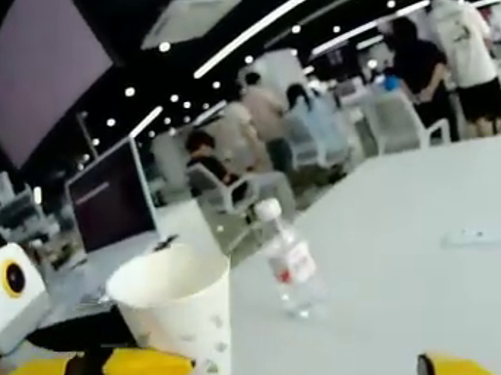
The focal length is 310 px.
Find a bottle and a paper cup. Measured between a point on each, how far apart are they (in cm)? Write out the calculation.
Bottle: at (288, 253), depth ≈ 39.7 cm
Paper cup: at (148, 295), depth ≈ 17.7 cm
Offset in the image plane ≈ 11.3 cm
Depth offset = 39.7 - 17.7 = 22.0 cm
Straight-line distance = √(offset in the image plane² + depth offset²) = √(11.3² + 22.0²) = 24.7 cm
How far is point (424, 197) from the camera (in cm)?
60.2
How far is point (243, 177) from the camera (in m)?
2.857
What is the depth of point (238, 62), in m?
4.781
